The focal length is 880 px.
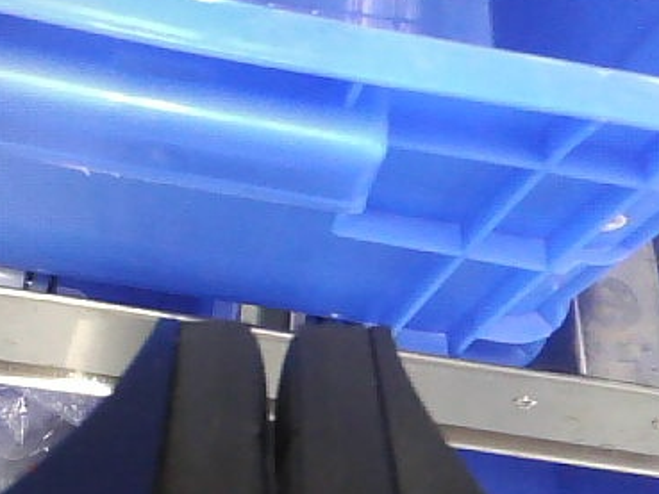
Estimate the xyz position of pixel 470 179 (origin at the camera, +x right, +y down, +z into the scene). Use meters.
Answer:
(0.036, -0.018, 0.232)

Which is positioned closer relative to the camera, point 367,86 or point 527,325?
point 367,86

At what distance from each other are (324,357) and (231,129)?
0.293 ft

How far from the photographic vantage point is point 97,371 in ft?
1.093

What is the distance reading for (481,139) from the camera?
21.1 centimetres

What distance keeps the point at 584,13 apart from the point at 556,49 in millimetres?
21

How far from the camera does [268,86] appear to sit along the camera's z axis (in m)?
0.192

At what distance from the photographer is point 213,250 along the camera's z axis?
0.900 ft

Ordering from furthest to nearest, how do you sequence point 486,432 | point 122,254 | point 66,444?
1. point 486,432
2. point 122,254
3. point 66,444

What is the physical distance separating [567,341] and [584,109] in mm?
169

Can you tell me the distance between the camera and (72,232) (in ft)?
0.892

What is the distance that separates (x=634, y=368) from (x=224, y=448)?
279mm

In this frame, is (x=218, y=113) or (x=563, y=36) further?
(x=563, y=36)

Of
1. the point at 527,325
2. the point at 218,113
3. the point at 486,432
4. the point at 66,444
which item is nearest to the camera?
the point at 66,444

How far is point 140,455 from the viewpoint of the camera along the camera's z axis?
3.52 inches

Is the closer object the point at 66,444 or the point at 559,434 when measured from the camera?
the point at 66,444

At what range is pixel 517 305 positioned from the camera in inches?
12.07

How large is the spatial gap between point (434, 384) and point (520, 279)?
0.075 meters

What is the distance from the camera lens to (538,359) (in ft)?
1.116

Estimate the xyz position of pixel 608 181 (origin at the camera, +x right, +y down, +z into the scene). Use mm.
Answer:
(67, -16, 221)

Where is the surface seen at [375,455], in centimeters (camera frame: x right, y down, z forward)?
(0.5, 2.2, 9.4)

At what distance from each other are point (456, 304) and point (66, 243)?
0.131 meters

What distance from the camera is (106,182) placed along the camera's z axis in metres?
0.240
